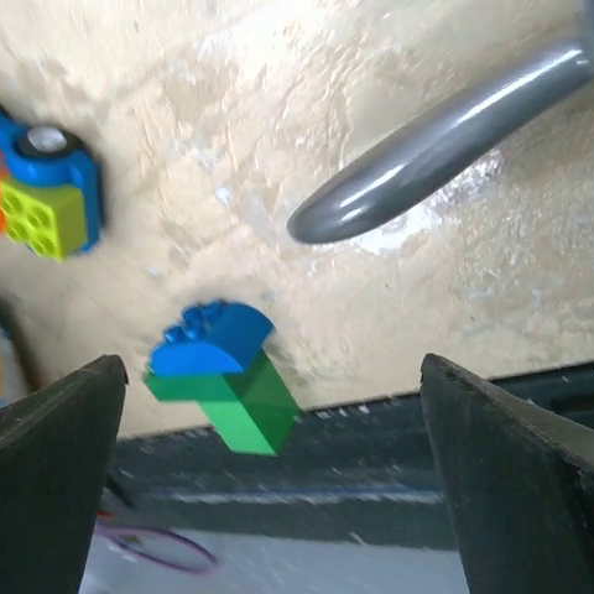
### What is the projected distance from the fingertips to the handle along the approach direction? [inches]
Roughly 1.4 in

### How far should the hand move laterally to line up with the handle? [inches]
1.6 in right

